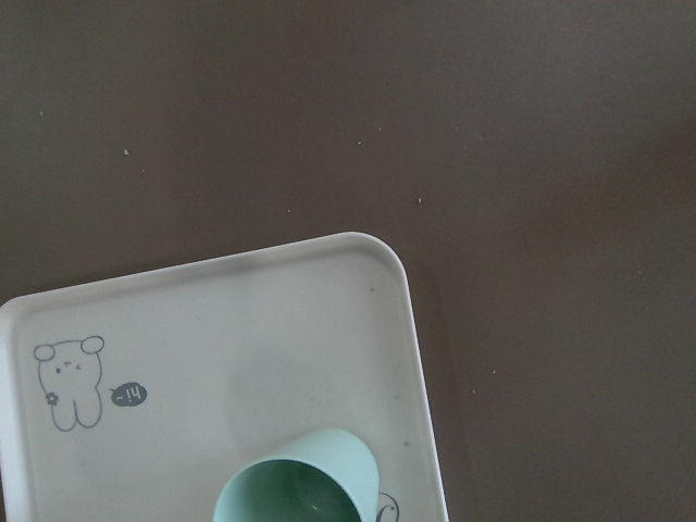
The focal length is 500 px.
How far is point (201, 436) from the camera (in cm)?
33.1
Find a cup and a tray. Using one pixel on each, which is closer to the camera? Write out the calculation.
Cup: pixel (306, 488), depth: about 31.0 cm
Tray: pixel (148, 383), depth: about 34.1 cm
Comparison: 31.0 < 34.1
Closer: cup
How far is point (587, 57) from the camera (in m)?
0.287
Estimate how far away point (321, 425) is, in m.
0.313
